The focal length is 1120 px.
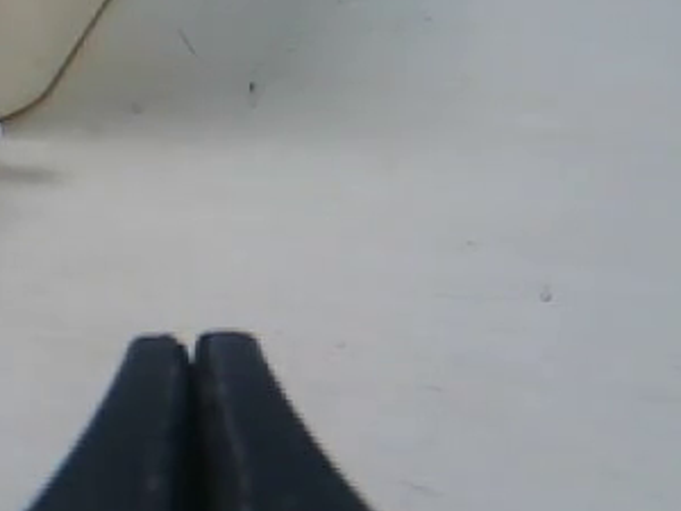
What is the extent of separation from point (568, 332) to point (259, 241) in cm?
11.8

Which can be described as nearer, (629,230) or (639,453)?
(639,453)

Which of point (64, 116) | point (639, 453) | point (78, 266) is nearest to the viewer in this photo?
point (639, 453)

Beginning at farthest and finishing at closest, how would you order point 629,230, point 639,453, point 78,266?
point 629,230, point 78,266, point 639,453

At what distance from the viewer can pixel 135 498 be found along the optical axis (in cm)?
8.5

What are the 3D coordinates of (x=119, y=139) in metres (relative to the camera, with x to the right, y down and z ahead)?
(-0.099, -0.051, 0.493)

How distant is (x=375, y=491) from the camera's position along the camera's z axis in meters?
0.352

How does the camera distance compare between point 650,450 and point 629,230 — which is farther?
point 629,230

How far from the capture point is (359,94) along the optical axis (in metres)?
0.534

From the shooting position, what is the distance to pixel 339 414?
375 millimetres

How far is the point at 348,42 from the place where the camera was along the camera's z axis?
57.4 centimetres

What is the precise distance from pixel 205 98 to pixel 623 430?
0.804 ft

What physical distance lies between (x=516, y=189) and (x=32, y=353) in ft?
0.689

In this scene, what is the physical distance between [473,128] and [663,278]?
4.54 inches

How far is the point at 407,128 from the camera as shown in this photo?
512 millimetres

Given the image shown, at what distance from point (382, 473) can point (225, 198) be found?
14.9cm

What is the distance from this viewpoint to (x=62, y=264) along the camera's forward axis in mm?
425

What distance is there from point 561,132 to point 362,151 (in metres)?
0.090

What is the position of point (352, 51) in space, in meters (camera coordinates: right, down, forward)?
(0.007, -0.104, 0.568)

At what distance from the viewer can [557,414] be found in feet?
1.252

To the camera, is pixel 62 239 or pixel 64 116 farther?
pixel 64 116

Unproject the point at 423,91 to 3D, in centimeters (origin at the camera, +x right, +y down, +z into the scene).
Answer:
(4.0, -7.8, 53.8)

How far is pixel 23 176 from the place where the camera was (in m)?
0.468
